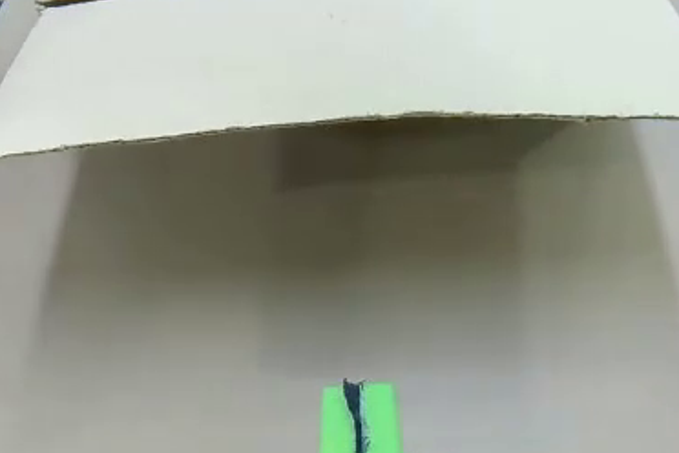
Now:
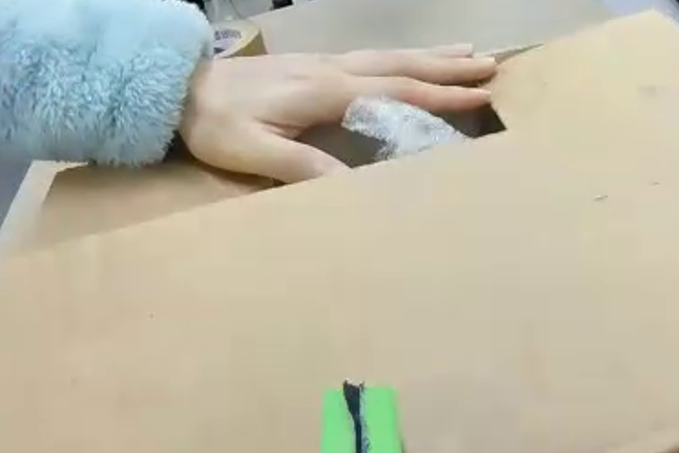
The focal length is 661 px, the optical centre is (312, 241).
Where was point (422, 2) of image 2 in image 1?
out of view
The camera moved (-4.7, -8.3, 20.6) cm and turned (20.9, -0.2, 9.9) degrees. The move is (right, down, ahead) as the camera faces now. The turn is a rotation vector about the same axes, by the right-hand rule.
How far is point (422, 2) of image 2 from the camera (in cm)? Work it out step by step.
Match in image 1: out of view, so can't triangulate
Depth ≈ 67.8 cm
